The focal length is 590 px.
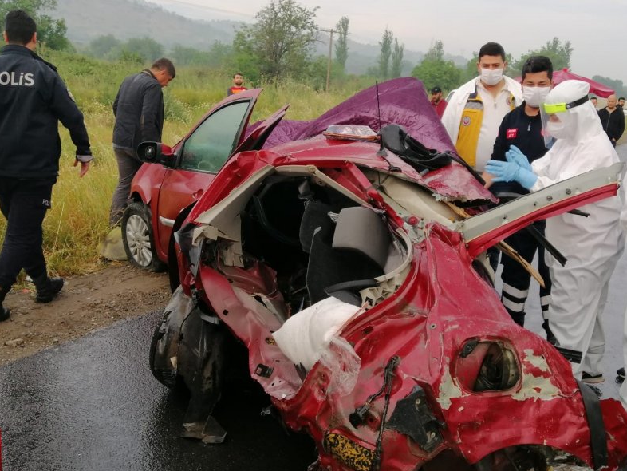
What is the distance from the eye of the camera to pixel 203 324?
3.37 meters

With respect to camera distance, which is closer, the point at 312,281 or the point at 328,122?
the point at 312,281

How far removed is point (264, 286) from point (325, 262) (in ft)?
2.50

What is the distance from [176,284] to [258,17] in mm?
28961

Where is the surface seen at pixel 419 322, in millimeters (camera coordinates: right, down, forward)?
(380, 310, 2117)

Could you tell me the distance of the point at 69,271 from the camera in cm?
574

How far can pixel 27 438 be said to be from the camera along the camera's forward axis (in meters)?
3.18

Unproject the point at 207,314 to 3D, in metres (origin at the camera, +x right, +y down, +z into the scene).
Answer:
(-0.59, 0.44, 3.33)

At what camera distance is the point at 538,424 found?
1.90m

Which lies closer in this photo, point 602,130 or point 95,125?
point 602,130

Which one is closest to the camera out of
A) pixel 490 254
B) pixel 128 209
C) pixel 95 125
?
pixel 490 254

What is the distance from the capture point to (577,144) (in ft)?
11.9

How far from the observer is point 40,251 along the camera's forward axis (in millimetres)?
4741

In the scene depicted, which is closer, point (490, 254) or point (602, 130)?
point (602, 130)

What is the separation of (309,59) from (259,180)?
30157 millimetres

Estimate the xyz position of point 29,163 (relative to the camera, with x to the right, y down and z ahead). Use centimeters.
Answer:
(-211, -54, 445)

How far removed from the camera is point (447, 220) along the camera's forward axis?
109 inches

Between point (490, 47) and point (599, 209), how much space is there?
6.75 ft

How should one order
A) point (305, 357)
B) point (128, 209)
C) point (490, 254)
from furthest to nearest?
1. point (128, 209)
2. point (490, 254)
3. point (305, 357)

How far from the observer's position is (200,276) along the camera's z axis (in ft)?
10.4

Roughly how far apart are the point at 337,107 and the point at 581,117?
161cm

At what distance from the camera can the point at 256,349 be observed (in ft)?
9.79

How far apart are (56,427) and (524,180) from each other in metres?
3.04
